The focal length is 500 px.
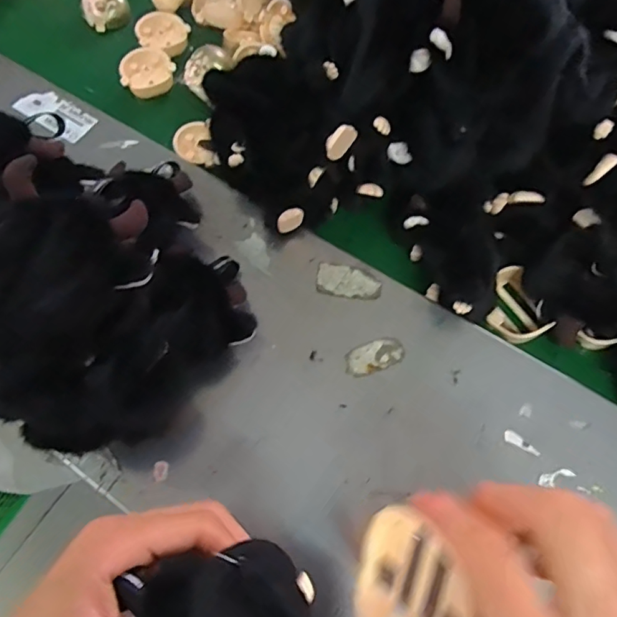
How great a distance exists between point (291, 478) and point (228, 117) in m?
0.277

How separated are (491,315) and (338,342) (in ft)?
0.415

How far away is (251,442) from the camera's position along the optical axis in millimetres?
329

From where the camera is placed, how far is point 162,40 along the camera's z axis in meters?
0.496

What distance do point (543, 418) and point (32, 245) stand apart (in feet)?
1.080

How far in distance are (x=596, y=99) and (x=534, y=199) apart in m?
0.075

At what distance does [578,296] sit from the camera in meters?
0.360

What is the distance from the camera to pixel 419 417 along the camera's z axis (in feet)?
1.105

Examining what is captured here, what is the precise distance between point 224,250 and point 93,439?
0.578 ft

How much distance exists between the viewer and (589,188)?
36.2cm

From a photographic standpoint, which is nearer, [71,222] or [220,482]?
[71,222]

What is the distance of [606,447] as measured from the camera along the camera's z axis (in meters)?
0.327

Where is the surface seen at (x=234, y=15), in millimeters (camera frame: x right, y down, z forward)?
(-73, -289, 493)

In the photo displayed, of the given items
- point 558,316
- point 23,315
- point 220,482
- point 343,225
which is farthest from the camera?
point 343,225

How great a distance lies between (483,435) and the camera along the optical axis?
0.331 metres

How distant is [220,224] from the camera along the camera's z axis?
401 mm

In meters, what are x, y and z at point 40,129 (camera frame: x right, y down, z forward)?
(-0.183, -0.121, 0.335)

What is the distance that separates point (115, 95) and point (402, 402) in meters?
0.403

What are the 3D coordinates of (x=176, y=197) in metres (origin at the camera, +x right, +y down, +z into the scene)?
(-0.098, -0.082, 0.366)

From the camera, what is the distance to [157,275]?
313 millimetres

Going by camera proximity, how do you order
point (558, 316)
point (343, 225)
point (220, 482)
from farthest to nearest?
point (343, 225) → point (558, 316) → point (220, 482)

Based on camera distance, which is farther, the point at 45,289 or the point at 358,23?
the point at 358,23

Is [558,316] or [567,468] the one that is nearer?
[567,468]
